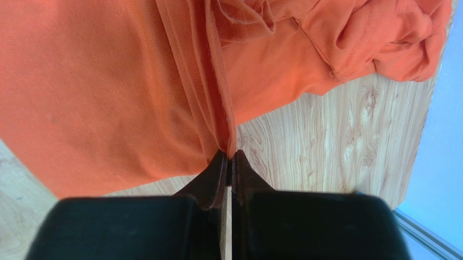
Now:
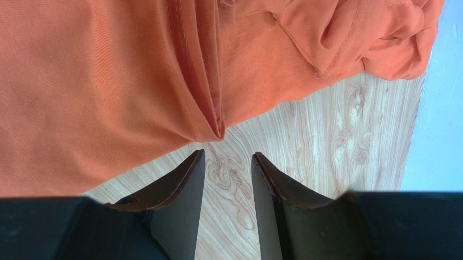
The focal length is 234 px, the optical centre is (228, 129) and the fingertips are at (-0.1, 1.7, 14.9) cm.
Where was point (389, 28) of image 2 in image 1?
[399, 33]
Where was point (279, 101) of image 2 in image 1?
[300, 91]
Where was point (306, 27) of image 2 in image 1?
[323, 31]
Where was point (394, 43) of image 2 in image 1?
[404, 47]
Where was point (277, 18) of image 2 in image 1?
[299, 23]
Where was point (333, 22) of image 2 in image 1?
[348, 27]
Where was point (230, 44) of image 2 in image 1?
[261, 45]
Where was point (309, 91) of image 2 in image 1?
[325, 85]
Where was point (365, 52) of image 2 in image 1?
[376, 54]
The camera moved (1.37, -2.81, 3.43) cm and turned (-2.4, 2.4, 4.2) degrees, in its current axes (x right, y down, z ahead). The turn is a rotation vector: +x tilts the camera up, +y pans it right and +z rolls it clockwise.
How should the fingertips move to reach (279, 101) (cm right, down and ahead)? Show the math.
Match in image 1: (300, 91)
Lens distortion: small
With the camera's turn undone = (300, 91) rotated by (2.4, -2.4, -4.2) degrees = (287, 77)
Disparity in y = 77 - 101 = -24 px
Pixels from centre = 77 - 129 = -52 px
Depth = (focal length * move down - pixels from centre * move ahead) / disparity = (234 * (-2.81) - (-52) * 3.43) / (-24) = (-657.54 - (-178.36)) / (-24) = -479.18 / (-24) = 20.0 cm
Right of the camera = (x - centre x) * depth / focal length = (279 - 228) * 20.0 / 234 = 4.4 cm
Down from the camera = (y - centre y) * depth / focal length = (101 - 129) * 20.0 / 234 = -2.4 cm
From the fingertips = (right, down, depth) - fingertips = (4.4, -2.4, 20.0) - (-0.1, 1.7, 14.9) = (4.5, -4.1, 5.1) cm
Between the fingers? no
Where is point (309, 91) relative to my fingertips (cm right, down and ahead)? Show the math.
Match in image 1: (325, 85)
Lens distortion: small
With the camera's turn undone = (325, 85) rotated by (2.4, -2.4, -4.2) degrees = (311, 69)
Disparity in y = 69 - 91 = -22 px
Pixels from centre = 69 - 129 = -60 px
Depth = (focal length * move down - pixels from centre * move ahead) / disparity = (234 * (-2.81) - (-60) * 3.43) / (-22) = (-657.54 - (-205.8)) / (-22) = -451.74 / (-22) = 20.5 cm
Right of the camera = (x - centre x) * depth / focal length = (309 - 228) * 20.5 / 234 = 7.1 cm
Down from the camera = (y - centre y) * depth / focal length = (91 - 129) * 20.5 / 234 = -3.3 cm
From the fingertips = (right, down, depth) - fingertips = (7.1, -3.3, 20.5) - (-0.1, 1.7, 14.9) = (7.2, -5.0, 5.6) cm
Between the fingers? no
